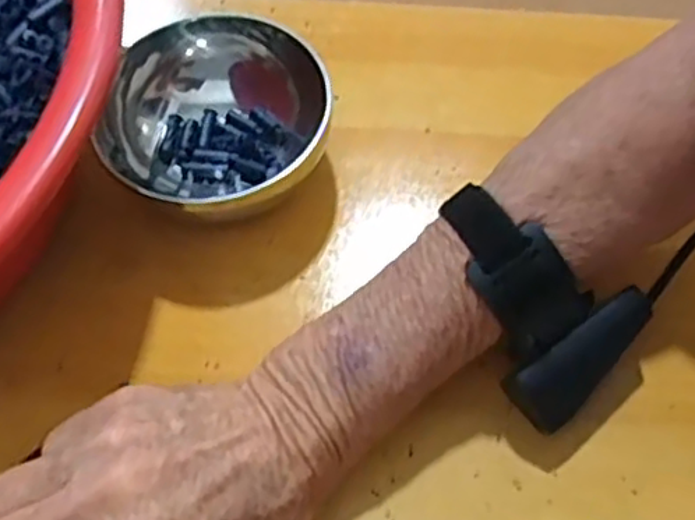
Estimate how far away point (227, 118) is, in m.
0.364
